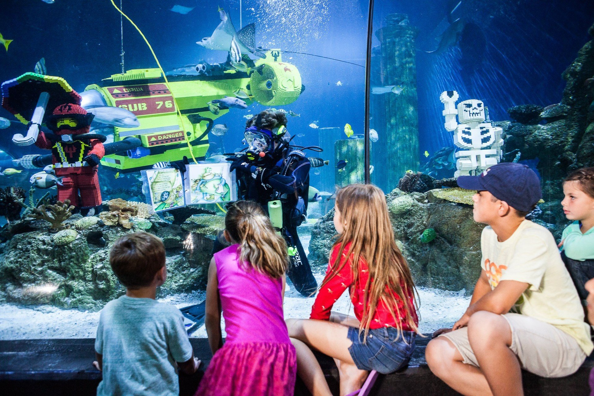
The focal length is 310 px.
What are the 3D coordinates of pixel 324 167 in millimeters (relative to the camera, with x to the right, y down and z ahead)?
(1172, -1318, 13242)

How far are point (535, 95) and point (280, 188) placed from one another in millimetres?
7254

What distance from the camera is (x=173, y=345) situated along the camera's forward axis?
1308mm

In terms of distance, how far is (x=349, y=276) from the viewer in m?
1.47

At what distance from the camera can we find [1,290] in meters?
3.59

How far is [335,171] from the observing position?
680 centimetres

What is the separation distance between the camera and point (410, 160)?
9531 mm

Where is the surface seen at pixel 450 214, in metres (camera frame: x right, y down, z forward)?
(1.99, 0.21, 4.02)

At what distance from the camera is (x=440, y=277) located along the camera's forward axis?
4020 millimetres

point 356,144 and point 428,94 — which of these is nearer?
point 356,144

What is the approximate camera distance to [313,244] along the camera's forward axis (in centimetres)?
545

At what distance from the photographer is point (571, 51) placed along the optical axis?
6086 millimetres

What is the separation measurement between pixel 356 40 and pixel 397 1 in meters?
1.82

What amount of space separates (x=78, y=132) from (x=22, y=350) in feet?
9.80

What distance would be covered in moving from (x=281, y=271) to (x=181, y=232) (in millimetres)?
2923

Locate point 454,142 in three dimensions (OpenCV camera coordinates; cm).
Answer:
(236, -84, 464)

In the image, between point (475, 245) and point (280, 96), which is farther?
point (280, 96)

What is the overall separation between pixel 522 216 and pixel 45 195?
16.6ft

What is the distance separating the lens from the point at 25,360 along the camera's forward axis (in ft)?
5.63

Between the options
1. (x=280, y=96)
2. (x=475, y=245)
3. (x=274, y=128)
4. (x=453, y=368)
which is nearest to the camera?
(x=453, y=368)

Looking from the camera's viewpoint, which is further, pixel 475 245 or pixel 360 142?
pixel 360 142

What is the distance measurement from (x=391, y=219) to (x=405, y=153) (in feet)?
19.3

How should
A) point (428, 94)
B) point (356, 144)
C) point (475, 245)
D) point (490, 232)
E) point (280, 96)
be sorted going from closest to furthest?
point (490, 232) → point (475, 245) → point (280, 96) → point (356, 144) → point (428, 94)
